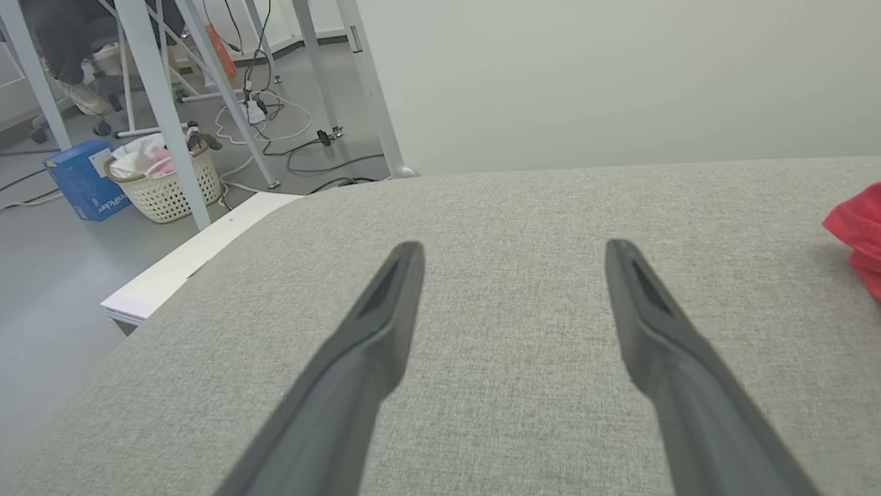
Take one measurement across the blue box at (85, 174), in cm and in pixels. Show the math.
True size ≈ 21.4 cm
Opposite edges: (73, 146), (105, 217)
Apparent size = √((105 - 73)² + (217 - 146)²) = 78 px
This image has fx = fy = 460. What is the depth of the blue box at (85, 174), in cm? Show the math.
Distance from the camera = focal length · true size / apparent size = 460 · 21.4 / 78 = 126.2 cm
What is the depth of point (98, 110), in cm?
200.2
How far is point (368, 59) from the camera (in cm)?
63.1
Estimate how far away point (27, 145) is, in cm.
213.5
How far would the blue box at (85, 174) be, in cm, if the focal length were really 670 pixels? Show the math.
Distance from the camera = focal length · true size / apparent size = 670 · 21.4 / 78 = 183.8 cm
